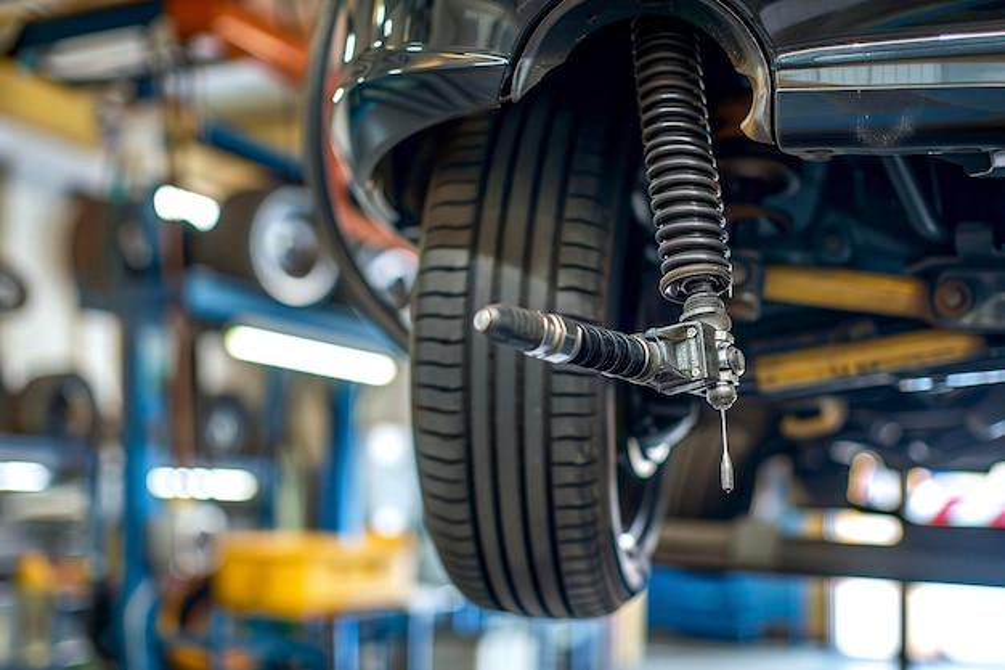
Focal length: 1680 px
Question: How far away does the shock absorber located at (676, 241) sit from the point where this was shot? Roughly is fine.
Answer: 6 ft

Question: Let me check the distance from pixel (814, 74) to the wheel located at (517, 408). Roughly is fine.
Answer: 2 ft

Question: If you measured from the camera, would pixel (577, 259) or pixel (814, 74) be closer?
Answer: pixel (814, 74)

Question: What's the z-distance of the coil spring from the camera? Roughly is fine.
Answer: 6 ft

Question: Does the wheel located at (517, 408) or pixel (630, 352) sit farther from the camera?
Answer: the wheel located at (517, 408)

